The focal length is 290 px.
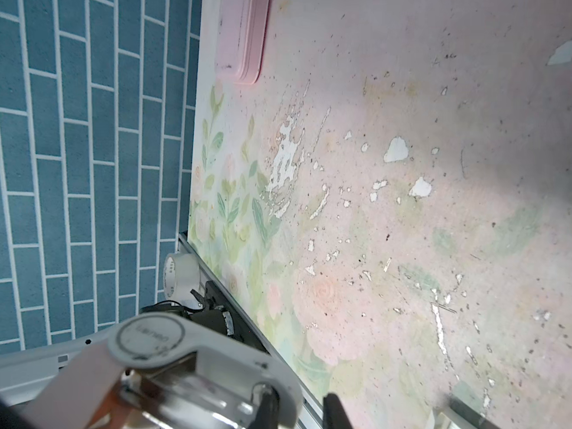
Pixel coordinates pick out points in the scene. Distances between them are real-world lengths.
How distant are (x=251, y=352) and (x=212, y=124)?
0.492 metres

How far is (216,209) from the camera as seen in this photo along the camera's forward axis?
52.3 centimetres

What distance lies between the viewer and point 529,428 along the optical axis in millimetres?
151

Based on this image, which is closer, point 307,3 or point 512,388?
point 512,388

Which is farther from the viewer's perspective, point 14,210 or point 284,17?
point 14,210

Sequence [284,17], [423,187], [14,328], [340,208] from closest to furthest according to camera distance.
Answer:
[423,187] → [340,208] → [284,17] → [14,328]

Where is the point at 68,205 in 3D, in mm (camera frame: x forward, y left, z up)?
(579, 414, 13)

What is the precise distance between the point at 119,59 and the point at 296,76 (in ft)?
1.345

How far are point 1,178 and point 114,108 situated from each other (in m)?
0.214

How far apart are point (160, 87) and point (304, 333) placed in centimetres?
53.9

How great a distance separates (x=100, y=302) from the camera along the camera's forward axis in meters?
0.655

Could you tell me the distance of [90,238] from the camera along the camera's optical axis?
0.613 m

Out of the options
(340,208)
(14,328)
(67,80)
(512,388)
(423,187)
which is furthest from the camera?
(14,328)

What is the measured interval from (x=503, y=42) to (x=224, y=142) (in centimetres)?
39.0

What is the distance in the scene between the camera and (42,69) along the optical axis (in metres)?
0.517

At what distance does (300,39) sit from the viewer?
0.329 metres

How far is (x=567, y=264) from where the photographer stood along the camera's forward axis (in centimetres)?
14.4

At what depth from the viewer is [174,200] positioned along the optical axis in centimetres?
68.8

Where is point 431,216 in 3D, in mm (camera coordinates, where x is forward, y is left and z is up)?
(204, -103, -2)

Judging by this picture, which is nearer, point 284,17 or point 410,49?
point 410,49

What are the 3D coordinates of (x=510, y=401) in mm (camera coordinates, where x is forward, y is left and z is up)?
(160, -133, -104)

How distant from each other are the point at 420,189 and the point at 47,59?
0.613 meters

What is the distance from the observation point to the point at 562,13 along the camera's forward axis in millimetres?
153
